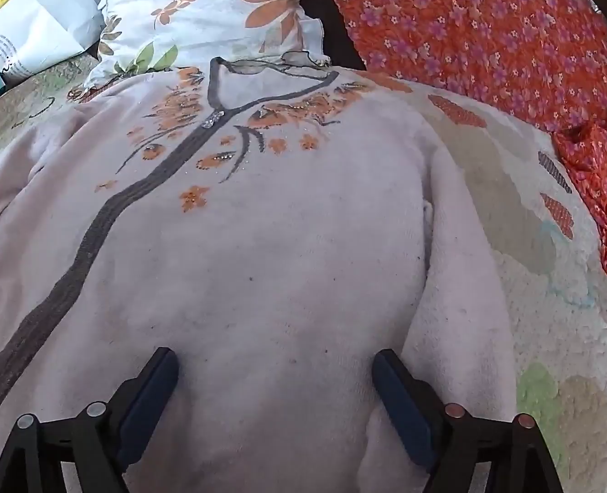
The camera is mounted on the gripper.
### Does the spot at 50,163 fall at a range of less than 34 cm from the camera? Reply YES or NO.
YES.

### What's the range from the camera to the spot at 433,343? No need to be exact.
Approximately 9 cm.

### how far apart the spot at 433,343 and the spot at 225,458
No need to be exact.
Approximately 9 cm.

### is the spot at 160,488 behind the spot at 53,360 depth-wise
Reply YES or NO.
NO.

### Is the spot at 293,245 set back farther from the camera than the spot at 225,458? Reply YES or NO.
YES.

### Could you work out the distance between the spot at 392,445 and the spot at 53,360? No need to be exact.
Approximately 15 cm.

